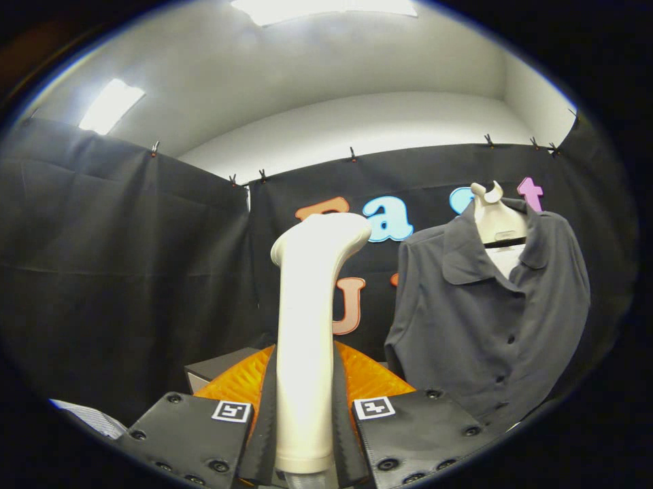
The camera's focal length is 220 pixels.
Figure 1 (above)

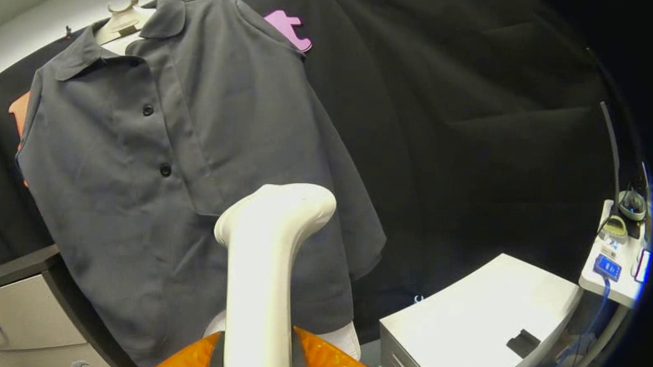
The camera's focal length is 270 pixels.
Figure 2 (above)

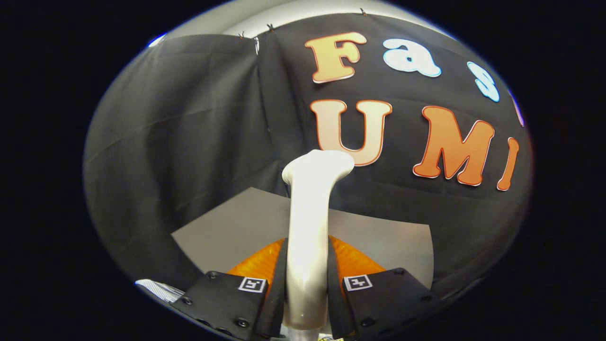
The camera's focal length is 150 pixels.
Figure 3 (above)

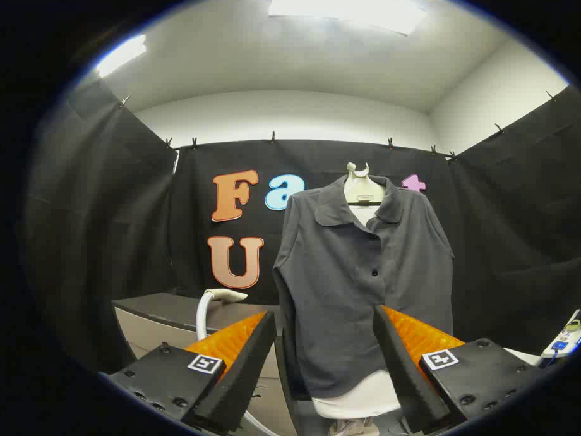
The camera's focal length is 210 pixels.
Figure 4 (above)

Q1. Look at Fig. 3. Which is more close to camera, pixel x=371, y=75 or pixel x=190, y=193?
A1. Pixel x=371, y=75

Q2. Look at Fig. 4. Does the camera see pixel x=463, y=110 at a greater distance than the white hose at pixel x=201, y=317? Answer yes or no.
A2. Yes

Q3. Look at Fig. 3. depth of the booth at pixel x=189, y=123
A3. 0.460m

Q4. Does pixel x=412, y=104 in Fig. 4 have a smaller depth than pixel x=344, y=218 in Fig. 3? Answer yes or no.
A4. No

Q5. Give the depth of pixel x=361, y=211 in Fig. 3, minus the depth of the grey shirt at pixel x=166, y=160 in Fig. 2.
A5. 0.454m

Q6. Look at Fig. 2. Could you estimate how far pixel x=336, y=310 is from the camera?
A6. 0.353m

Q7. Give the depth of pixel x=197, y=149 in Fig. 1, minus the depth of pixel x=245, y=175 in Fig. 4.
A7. 1.319m

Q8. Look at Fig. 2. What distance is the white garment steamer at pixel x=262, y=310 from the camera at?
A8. 0.103m

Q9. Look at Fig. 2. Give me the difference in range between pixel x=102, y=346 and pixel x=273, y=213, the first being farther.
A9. 0.097m

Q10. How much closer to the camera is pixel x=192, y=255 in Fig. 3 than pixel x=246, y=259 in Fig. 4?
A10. 0.883m

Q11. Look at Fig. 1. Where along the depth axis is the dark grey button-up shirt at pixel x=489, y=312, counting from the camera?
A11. 0.298m

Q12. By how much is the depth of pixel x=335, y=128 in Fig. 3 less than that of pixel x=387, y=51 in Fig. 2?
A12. 0.550m

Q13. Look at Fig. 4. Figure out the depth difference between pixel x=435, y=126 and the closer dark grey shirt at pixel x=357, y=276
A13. 1.685m

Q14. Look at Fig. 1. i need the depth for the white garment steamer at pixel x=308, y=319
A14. 0.114m

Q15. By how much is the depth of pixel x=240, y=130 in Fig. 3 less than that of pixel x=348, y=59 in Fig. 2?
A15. 0.514m

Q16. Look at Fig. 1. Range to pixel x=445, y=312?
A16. 0.334m

